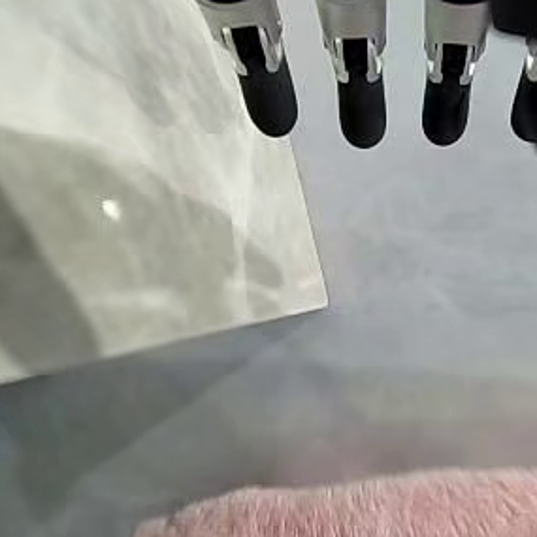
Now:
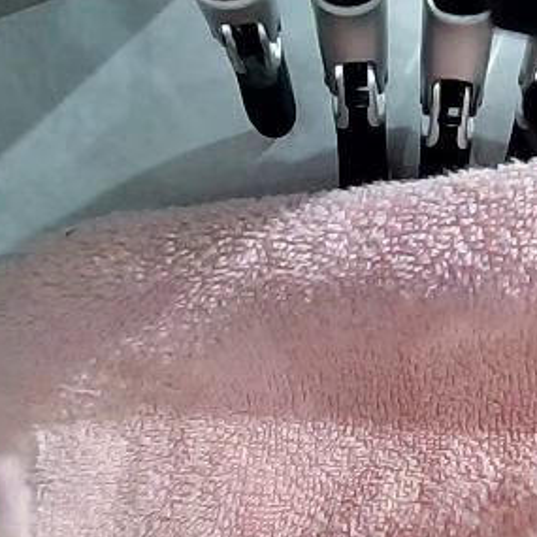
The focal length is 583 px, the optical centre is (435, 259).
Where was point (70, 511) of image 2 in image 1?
out of view
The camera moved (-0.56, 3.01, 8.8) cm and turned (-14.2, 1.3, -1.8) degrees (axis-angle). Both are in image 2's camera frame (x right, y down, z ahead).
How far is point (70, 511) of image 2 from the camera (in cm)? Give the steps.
Match in image 1: out of view, so can't triangulate
Depth by eye ≈ 17.1 cm
